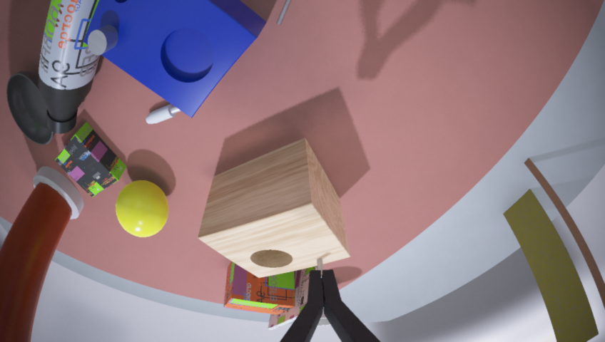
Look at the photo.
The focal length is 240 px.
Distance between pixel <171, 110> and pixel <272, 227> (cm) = 11.3
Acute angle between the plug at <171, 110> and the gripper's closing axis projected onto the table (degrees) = 12
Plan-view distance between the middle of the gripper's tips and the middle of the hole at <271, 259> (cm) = 6.7
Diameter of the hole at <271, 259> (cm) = 3.6
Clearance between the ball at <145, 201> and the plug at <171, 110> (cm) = 6.4
